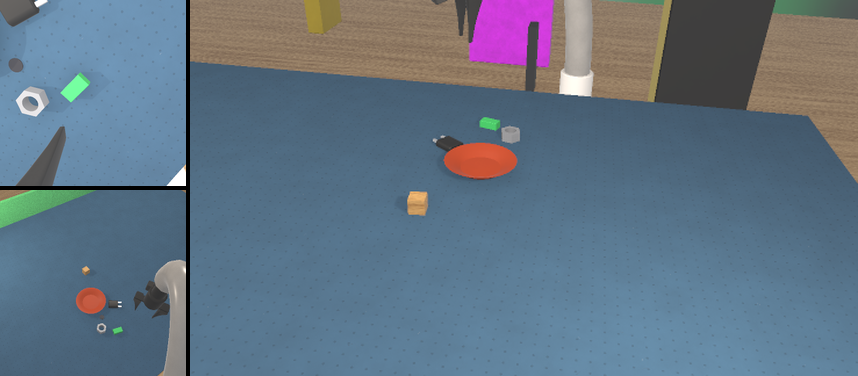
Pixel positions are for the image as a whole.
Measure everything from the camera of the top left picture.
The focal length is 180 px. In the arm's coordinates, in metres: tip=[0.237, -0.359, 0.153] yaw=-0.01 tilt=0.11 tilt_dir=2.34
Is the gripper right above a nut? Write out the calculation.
Nut: pixel (28, 105)
Going straight down, the gripper lands at: (122, 64)
Offset right in the picture ≈ -0.149 m
Offset up in the picture ≈ -0.063 m
Picture right, in the arm's axes = (cos(yaw), sin(yaw)) = (cos(-0.01), sin(-0.01)) = (1.000, -0.010)
Picture up, in the arm's axes = (-sin(yaw), cos(yaw)) = (0.010, 1.000)
Move = offset right × picture right + offset up × picture up = -0.149 × (1.000, -0.010) + (-0.063) × (0.010, 1.000) = (-0.150, -0.062) m
Goal = tip + move = (0.237, -0.359) + (-0.150, -0.062) = (0.087, -0.421) m
Length of the move = √((-0.150)² + (-0.062)²) = 0.162 m
Lined up (within 0.02 m)? 0.162 ≥ 0.02, so no
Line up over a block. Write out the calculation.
Block: pixel (75, 87)
Going straight down, the gripper lands at: (122, 64)
Offset right in the picture ≈ -0.069 m
Offset up in the picture ≈ -0.031 m
Picture right, in the arm's axes = (cos(yaw), sin(yaw)) = (cos(-0.01), sin(-0.01)) = (1.000, -0.010)
Picture up, in the arm's axes = (-sin(yaw), cos(yaw)) = (0.010, 1.000)
Move = offset right × picture right + offset up × picture up = -0.069 × (1.000, -0.010) + (-0.031) × (0.010, 1.000) = (-0.069, -0.030) m
Goal = tip + move = (0.237, -0.359) + (-0.069, -0.030) = (0.168, -0.389) m
Length of the move = √((-0.069)² + (-0.030)²) = 0.075 m
Already lined up (within 0.02 m)? 0.075 ≥ 0.02, so no
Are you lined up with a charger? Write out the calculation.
Charger: pixel (18, 10)
Going straight down, the gripper lands at: (122, 64)
Offset right in the picture ≈ -0.135 m
Offset up in the picture ≈ 0.075 m
Picture right, in the arm's axes = (cos(yaw), sin(yaw)) = (cos(-0.01), sin(-0.01)) = (1.000, -0.010)
Picture up, in the arm's axes = (-sin(yaw), cos(yaw)) = (0.010, 1.000)
Move = offset right × picture right + offset up × picture up = -0.135 × (1.000, -0.010) + 0.075 × (0.010, 1.000) = (-0.134, 0.076) m
Goal = tip + move = (0.237, -0.359) + (-0.134, 0.076) = (0.103, -0.283) m
Length of the move = √((-0.134)² + 0.076²) = 0.154 m
Lined up (within 0.02 m)? 0.154 ≥ 0.02, so no
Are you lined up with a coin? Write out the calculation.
Coin: pixel (15, 65)
Going straight down, the gripper lands at: (122, 64)
Offset right in the picture ≈ -0.162 m
Offset up in the picture ≈ -0.001 m
Picture right, in the arm's axes = (cos(yaw), sin(yaw)) = (cos(-0.01), sin(-0.01)) = (1.000, -0.010)
Picture up, in the arm's axes = (-sin(yaw), cos(yaw)) = (0.010, 1.000)
Move = offset right × picture right + offset up × picture up = -0.162 × (1.000, -0.010) + (-0.001) × (0.010, 1.000) = (-0.162, 0.001) m
Goal = tip + move = (0.237, -0.359) + (-0.162, 0.001) = (0.075, -0.358) m
Length of the move = √((-0.162)² + 0.001²) = 0.162 m
Lined up (within 0.02 m)? 0.162 ≥ 0.02, so no
